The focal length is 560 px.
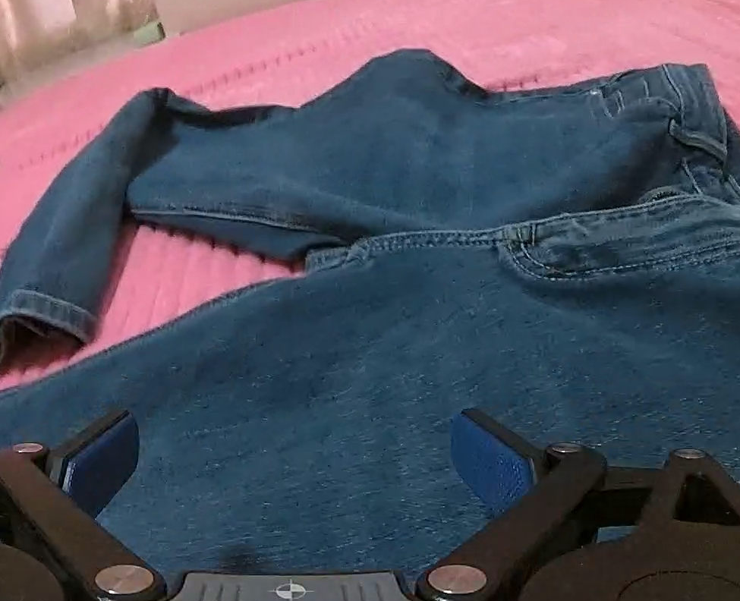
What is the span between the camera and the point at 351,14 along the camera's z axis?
3.051 feet

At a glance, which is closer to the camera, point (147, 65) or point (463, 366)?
point (463, 366)

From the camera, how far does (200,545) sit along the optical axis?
18.0 centimetres

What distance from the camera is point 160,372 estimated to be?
9.61 inches

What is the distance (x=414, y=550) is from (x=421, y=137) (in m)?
0.302

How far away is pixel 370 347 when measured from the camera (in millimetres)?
236

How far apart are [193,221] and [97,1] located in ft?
6.323

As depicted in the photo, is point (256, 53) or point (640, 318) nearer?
point (640, 318)

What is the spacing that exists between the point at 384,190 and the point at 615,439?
230 millimetres

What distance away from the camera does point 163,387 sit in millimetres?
239

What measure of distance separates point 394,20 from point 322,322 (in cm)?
71.7

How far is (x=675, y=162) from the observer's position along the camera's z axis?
1.028 feet

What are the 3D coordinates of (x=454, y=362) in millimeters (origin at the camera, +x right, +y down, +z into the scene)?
(33, 24, 220)

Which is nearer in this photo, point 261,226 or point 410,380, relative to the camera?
point 410,380

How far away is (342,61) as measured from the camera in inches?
25.96

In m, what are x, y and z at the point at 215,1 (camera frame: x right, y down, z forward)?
(-0.374, -0.760, 1.261)

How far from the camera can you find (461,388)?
210 mm

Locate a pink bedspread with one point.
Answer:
(444, 6)
